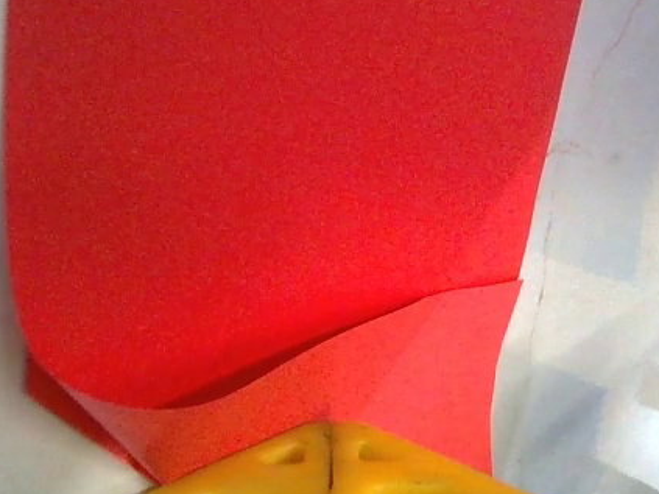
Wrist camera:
Input: which one is more distant the point at column 482, row 144 or the point at column 656, row 106
(a) the point at column 482, row 144
(b) the point at column 656, row 106
Output: (b)
Input: Compute the norm of the vector from the point at column 656, row 106 to the point at column 373, row 458.
(a) 3.4 inches
(b) 5.8 inches
Output: (b)
Input: The point at column 165, row 248 is how far from the point at column 482, row 144?
(a) 5.4 inches
(b) 8.0 inches
(c) 2.4 inches
(d) 3.6 inches
Output: (c)
Input: What depth does the camera see the point at column 254, row 144 at?
(a) 2.9 inches
(b) 0.6 inches
(c) 1.3 inches
Output: (a)
Input: distance camera the point at column 53, row 332
(a) 4.0 inches
(b) 6.6 inches
(c) 2.4 inches
Output: (c)
Input: I need to know: is the point at column 373, row 458 over 5 inches from the camera?
(a) Yes
(b) No
Output: (b)
Input: Tell me the distance from the camera to the point at column 253, row 248.
(a) 3.0 inches
(b) 1.6 inches
Output: (a)
Input: dist the point at column 53, row 332 to the point at column 254, row 144?
(a) 0.2 inches
(b) 0.6 inches
(c) 1.2 inches
(d) 0.3 inches
Output: (c)
